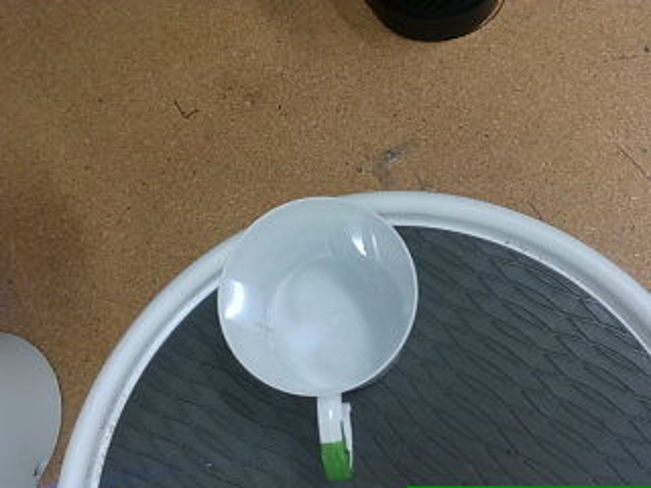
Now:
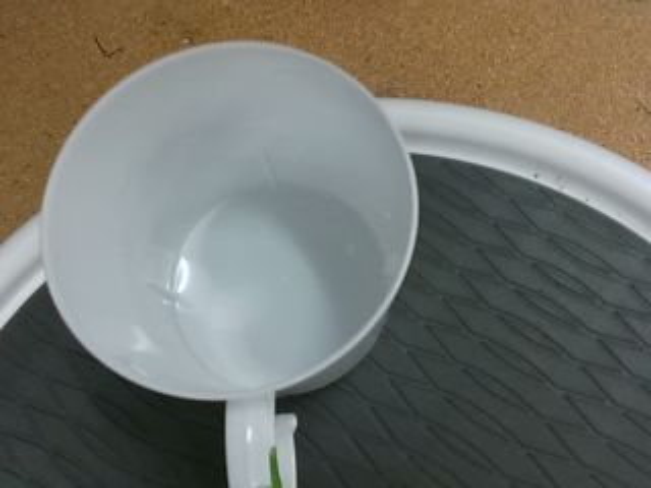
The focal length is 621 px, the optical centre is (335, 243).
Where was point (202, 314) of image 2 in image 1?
[287, 339]
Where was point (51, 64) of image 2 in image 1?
[142, 124]
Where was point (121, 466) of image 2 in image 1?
[239, 436]
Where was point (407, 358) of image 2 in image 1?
[420, 367]
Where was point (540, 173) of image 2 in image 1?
[509, 241]
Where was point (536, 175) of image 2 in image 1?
[506, 242]
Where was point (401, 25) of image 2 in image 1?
[422, 85]
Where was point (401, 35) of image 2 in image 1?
[422, 94]
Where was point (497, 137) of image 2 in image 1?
[479, 218]
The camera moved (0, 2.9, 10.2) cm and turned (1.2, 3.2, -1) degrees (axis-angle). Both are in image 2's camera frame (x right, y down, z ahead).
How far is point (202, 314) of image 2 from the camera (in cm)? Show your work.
Match in image 1: (287, 339)
Lens distortion: small
With the camera's turn undone = (287, 339) rotated by (-1.2, -3.2, 1) degrees = (250, 352)
Parallax in x = 250 - 202 = 48 px
Pixels from centre = 250 - 335 = -85 px
Depth = (focal length * move right - pixels from centre * move ahead) / parallax = (621 * 0 - (-85) * 10.2) / 48 = (0 - (-867)) / 48 = 867 / 48 = 18.1 cm
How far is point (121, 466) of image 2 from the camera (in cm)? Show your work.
Match in image 1: (239, 436)
Lens distortion: small
With the camera's turn undone = (239, 436) rotated by (-1.2, -3.2, 1) degrees = (199, 450)
Parallax in x = 199 - 121 = 78 px
Pixels from centre = 199 - 335 = -136 px
Depth = (focal length * move right - pixels from centre * move ahead) / parallax = (621 * 0 - (-136) * 10.2) / 78 = (0 - (-1387.2)) / 78 = 1387.2 / 78 = 17.8 cm
